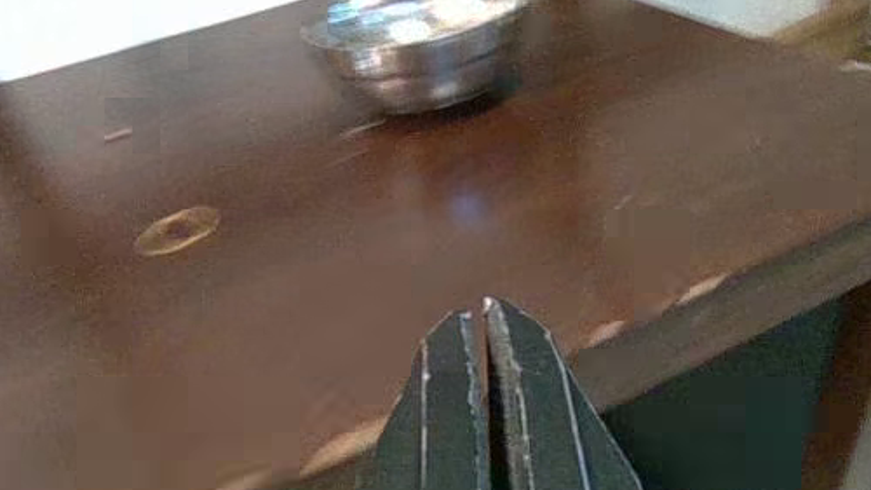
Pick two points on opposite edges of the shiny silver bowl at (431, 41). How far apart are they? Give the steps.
Physical span ≈ 13.0 cm
Edge pixels: (326, 57), (519, 28)
Span in pixels = √((519 − 326)² + (57 − 28)²) = 195 px
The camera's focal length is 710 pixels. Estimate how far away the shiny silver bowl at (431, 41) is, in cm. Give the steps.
Distance from the camera = focal length × physical span / span in pixels = 710 × 13.0 / 195 = 47.3 cm
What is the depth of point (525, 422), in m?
0.079
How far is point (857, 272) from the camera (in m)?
0.381
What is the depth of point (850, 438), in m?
0.508
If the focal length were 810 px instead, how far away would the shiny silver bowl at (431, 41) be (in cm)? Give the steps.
Distance from the camera = focal length × physical span / span in pixels = 810 × 13.0 / 195 = 54.0 cm
